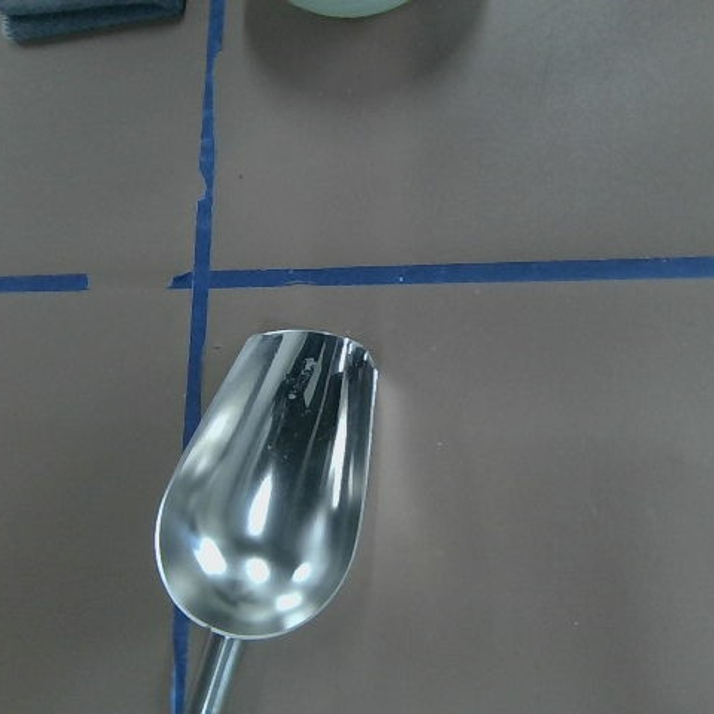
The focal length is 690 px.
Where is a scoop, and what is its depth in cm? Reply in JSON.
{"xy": [261, 506], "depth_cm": 31.8}
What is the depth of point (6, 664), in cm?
39.0
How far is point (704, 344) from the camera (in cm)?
31.9
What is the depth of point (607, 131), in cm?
33.7
